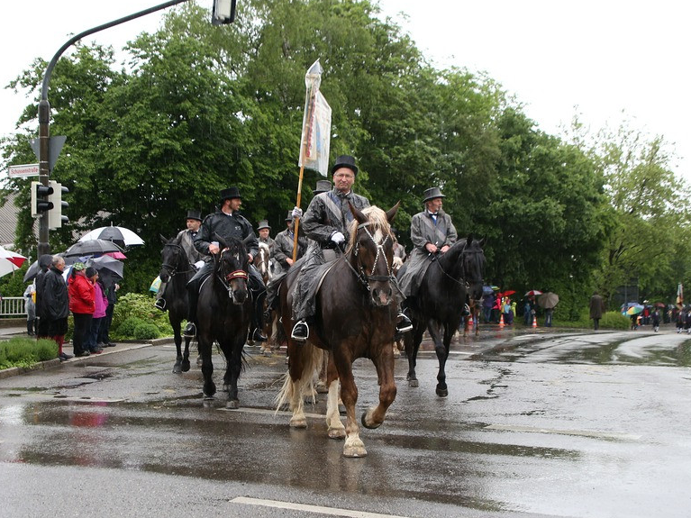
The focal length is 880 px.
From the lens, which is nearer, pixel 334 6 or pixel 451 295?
pixel 451 295

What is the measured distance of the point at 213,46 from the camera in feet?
130

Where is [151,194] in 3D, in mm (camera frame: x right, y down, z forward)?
(-7448, -2495, 33776)

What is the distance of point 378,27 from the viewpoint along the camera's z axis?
146 feet

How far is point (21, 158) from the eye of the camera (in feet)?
112

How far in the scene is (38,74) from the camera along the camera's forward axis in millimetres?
36025

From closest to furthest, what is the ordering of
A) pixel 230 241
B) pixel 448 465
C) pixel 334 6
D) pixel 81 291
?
pixel 448 465 < pixel 230 241 < pixel 81 291 < pixel 334 6

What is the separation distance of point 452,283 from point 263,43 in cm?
2908

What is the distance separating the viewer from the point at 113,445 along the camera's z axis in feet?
27.4

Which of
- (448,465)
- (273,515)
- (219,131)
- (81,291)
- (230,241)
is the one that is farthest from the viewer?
(219,131)

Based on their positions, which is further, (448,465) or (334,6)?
(334,6)

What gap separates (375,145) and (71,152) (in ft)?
52.0

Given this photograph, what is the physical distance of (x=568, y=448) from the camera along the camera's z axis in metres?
8.02

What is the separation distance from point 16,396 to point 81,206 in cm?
2239

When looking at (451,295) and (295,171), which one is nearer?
(451,295)

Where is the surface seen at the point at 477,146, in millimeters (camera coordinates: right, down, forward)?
(7413, -6307, 49311)

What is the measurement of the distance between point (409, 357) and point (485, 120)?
4019 cm

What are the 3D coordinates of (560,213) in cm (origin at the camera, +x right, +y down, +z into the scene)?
(1255, -268, 5140)

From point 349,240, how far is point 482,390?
4656 millimetres

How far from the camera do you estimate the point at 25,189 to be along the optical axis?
3202cm

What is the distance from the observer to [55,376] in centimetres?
1451

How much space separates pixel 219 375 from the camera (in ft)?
47.7

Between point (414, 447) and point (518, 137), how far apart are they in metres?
46.4
